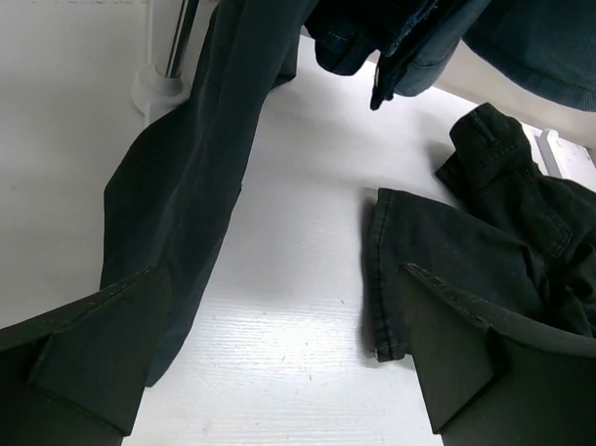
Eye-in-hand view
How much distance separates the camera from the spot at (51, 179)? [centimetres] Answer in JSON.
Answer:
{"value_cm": 33.6}
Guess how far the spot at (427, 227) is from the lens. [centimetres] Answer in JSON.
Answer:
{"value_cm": 46.0}
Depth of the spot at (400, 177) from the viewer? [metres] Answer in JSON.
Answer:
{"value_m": 0.539}
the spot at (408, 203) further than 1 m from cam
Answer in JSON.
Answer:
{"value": false}
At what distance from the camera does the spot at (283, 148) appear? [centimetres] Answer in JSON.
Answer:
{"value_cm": 47.0}
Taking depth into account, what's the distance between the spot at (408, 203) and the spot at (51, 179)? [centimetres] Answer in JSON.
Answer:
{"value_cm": 37.8}
